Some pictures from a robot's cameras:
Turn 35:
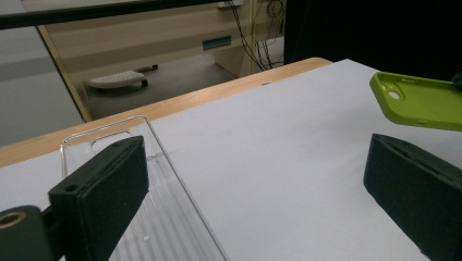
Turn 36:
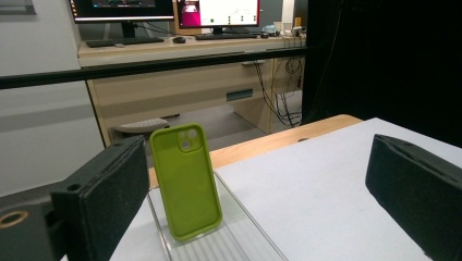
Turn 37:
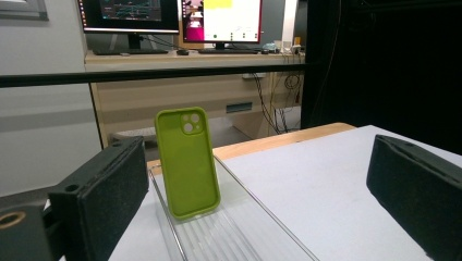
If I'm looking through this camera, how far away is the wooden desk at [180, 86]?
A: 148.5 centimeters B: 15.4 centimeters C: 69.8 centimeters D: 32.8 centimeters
A
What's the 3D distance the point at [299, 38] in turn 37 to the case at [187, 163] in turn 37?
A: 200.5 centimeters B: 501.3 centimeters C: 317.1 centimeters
A
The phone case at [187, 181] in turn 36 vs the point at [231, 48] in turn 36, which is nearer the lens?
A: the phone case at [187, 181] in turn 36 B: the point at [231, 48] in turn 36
A
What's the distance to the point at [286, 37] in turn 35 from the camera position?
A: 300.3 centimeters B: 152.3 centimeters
B
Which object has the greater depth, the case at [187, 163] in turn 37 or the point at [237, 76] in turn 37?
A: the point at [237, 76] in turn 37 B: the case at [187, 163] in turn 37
A
